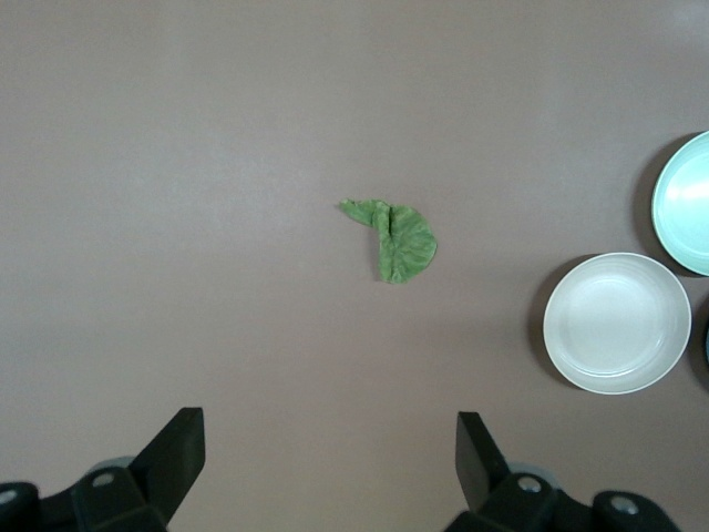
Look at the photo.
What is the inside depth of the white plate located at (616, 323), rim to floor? 18 mm.
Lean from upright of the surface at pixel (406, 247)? 84 deg.
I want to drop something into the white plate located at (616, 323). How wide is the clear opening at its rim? 183 mm.
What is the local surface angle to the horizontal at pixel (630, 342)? 2 deg.
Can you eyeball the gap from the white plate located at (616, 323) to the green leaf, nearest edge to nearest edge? 170 mm.
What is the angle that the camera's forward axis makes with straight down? 6 deg.
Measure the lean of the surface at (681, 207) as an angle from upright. 88 deg.
